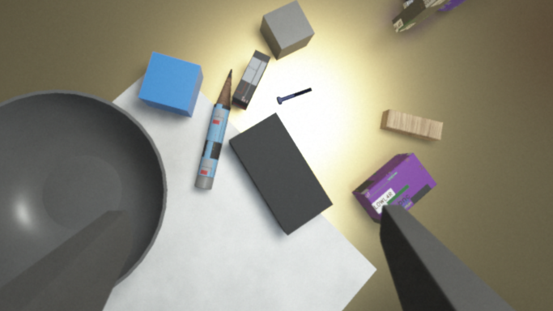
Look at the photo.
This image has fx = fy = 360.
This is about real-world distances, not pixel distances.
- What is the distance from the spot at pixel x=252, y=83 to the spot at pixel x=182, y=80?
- About 6.8 cm
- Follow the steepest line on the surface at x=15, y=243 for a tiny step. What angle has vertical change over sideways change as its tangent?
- About 47 degrees
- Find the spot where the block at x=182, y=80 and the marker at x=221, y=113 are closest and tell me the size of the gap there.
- About 2.0 cm
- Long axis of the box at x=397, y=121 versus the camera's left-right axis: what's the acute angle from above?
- About 12 degrees
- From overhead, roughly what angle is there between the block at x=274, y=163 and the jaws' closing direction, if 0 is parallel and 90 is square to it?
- About 59 degrees
